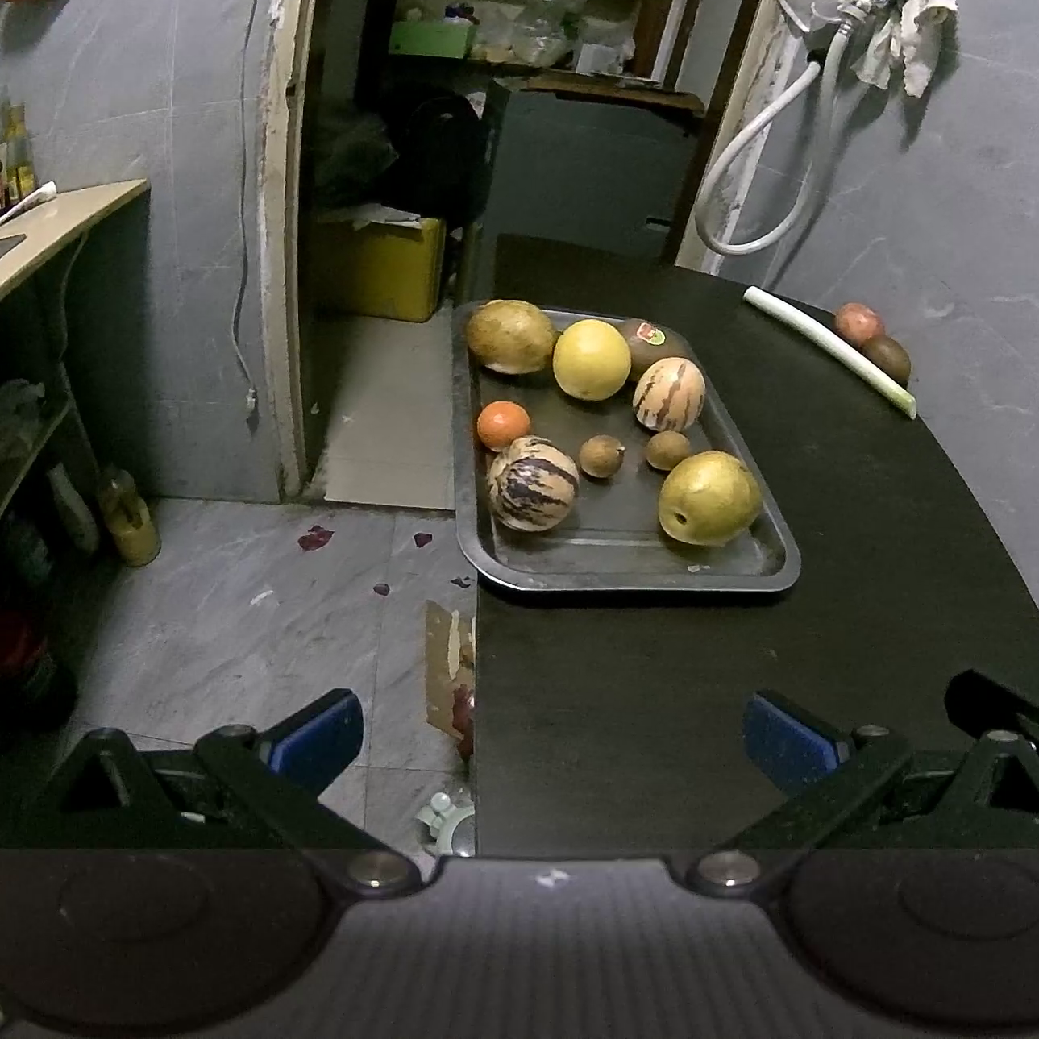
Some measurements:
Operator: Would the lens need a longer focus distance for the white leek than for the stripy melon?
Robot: Yes
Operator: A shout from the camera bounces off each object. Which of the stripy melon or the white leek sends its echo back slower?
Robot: The white leek
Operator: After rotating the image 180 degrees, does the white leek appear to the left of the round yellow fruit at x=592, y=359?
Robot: Yes
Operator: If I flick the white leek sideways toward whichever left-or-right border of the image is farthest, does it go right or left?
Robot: Left
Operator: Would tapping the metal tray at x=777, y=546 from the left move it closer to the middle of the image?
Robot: No
